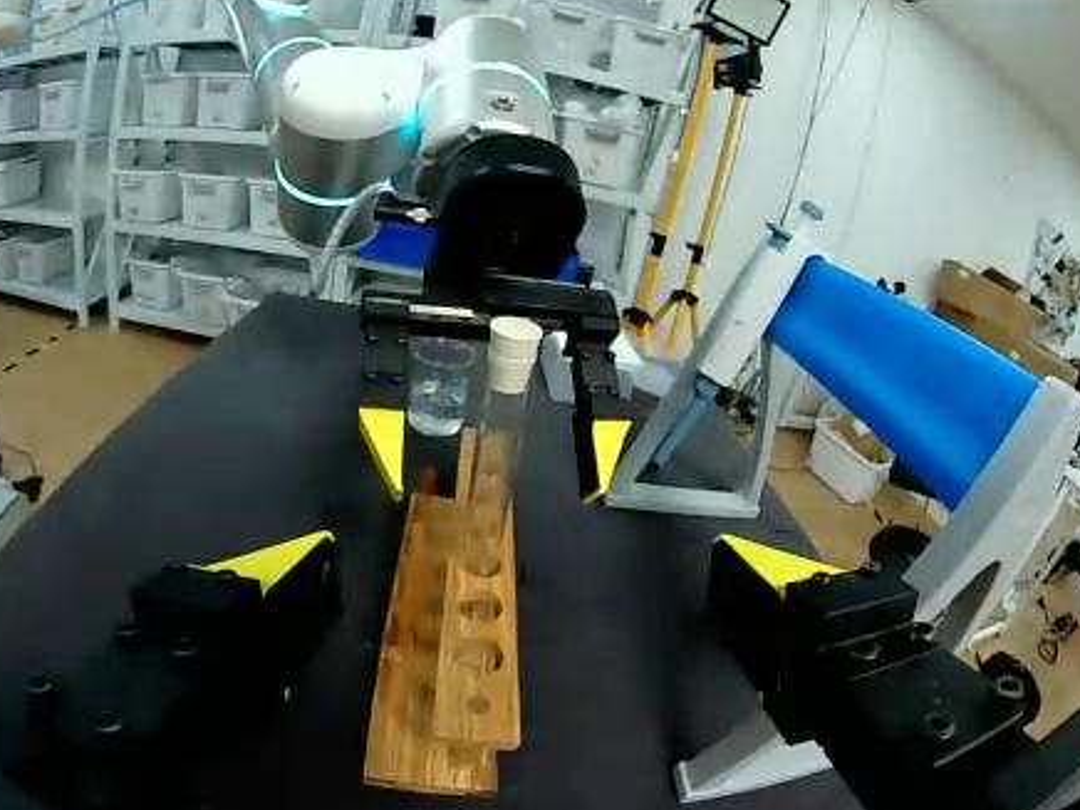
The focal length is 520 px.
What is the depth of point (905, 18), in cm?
193.5
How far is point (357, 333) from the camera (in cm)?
70.3
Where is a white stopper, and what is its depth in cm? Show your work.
Position in the image: (513, 335)
Opposite edges: (515, 318), (515, 392)
Span in the image = 392 − 318 = 74 px
Physical span ≈ 3.0 cm
Depth = focal length × physical span ÷ span in the image = 520 × 3.0 ÷ 74 = 21.1 cm
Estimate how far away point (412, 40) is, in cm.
157.3
